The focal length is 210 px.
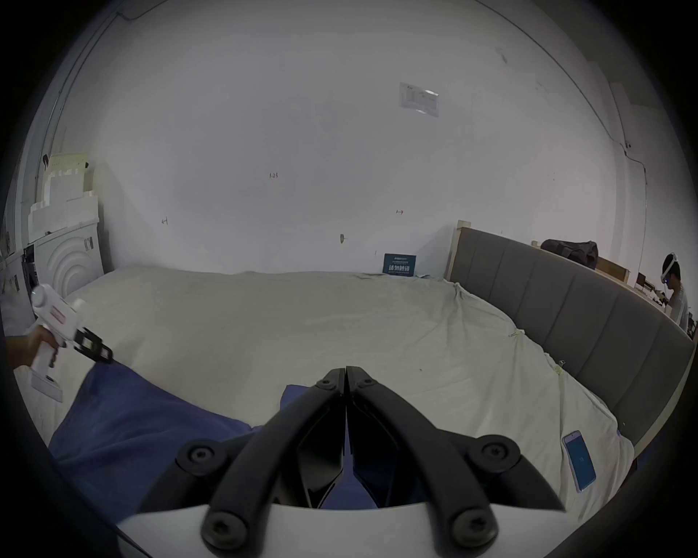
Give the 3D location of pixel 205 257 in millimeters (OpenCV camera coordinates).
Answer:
(-737, -114, 893)

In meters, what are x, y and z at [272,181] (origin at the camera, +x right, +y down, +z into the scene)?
(-0.349, -0.445, 0.825)

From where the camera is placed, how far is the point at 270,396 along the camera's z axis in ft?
1.053

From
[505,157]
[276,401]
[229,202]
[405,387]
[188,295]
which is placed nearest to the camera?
[276,401]

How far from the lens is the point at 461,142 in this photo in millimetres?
851

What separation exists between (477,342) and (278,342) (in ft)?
1.761

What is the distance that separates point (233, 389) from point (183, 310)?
1.272ft

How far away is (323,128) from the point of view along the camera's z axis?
76.9 cm

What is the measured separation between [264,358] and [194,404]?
0.185 metres

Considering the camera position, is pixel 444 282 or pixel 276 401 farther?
pixel 444 282

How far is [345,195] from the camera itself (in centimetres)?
89.7

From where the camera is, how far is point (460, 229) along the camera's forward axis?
92.8cm

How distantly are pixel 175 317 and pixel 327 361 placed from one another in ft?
1.608

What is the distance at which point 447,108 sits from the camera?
77.1 centimetres

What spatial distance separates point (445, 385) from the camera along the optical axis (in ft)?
1.213

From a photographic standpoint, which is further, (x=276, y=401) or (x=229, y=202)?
(x=229, y=202)

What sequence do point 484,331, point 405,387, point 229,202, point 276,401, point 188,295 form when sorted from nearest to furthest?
point 276,401, point 405,387, point 484,331, point 188,295, point 229,202

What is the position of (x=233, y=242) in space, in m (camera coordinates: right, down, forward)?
(-0.562, -0.178, 0.894)

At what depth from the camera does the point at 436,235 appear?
1021mm

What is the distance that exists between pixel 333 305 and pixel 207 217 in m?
0.766

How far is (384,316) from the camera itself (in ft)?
2.039

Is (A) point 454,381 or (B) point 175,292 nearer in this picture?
(A) point 454,381

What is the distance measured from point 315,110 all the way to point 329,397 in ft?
3.476
